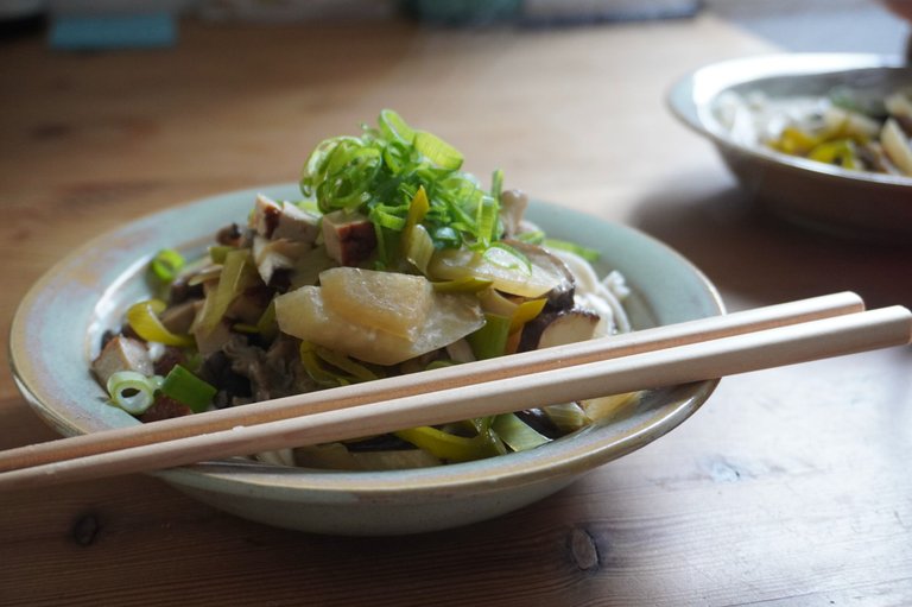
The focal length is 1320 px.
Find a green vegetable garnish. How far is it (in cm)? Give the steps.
Position in the image: (398, 183)
Endpoints: (312, 155), (498, 219)
Size in the image = √((498 − 312)² + (219 − 155)²) = 197 px
Physical size ≈ 6.0 cm
Distance = focal length × physical size ÷ size in the image = 1320 × 6.0 ÷ 197 = 40.2 cm
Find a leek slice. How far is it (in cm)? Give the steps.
Position in the image: (449, 444)
Endpoints: (394, 432), (498, 454)
Size in the image = √((498 − 394)² + (454 − 432)²) = 106 px
Physical size ≈ 2.8 cm
Distance = focal length × physical size ÷ size in the image = 1320 × 2.8 ÷ 106 = 34.9 cm
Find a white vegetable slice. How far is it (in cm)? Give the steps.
Position in the image: (369, 339)
Endpoints: (277, 320), (476, 329)
Size in the image = √((476 − 277)² + (329 − 320)²) = 199 px
Physical size ≈ 5.6 cm
Distance = focal length × physical size ÷ size in the image = 1320 × 5.6 ÷ 199 = 37.1 cm
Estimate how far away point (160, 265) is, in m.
0.45
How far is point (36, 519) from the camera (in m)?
0.38
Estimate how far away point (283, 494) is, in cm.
31.8
